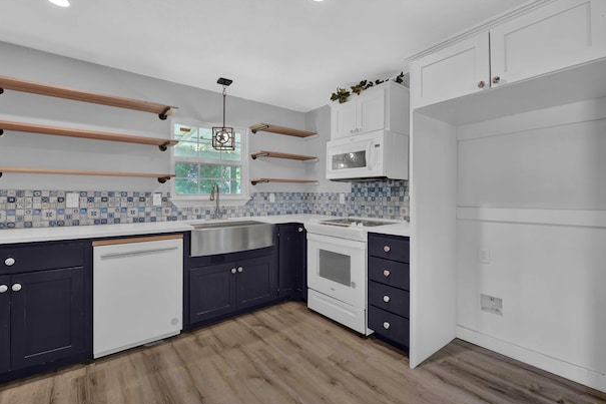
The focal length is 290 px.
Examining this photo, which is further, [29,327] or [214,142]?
[214,142]

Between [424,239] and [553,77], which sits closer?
[553,77]

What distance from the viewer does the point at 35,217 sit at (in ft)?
7.79

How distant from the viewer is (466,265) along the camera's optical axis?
2.43 meters

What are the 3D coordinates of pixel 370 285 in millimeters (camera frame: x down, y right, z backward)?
(697, 563, -2430)

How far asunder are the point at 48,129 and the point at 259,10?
186cm

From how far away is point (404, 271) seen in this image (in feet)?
7.15

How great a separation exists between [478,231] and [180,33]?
9.12ft

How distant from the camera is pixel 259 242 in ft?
9.62

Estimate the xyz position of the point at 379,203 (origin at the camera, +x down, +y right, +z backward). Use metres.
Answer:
(0.01, 0.83, -3.17)

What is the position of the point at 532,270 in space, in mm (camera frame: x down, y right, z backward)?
(490, 1649, -2083)

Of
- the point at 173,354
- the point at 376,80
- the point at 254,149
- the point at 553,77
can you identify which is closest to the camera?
the point at 553,77

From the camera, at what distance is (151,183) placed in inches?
115

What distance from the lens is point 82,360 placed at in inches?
82.2

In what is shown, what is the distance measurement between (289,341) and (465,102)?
87.0 inches

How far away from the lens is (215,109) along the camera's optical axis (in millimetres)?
3357

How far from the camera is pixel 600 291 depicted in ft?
5.89

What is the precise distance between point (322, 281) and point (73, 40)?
289cm

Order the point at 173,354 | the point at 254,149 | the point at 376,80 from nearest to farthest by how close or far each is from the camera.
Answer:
the point at 173,354 → the point at 376,80 → the point at 254,149

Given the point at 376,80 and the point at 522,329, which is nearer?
the point at 522,329

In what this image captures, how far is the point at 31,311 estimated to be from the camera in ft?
6.24

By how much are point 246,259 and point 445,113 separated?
7.02ft

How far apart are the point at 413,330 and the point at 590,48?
1856mm
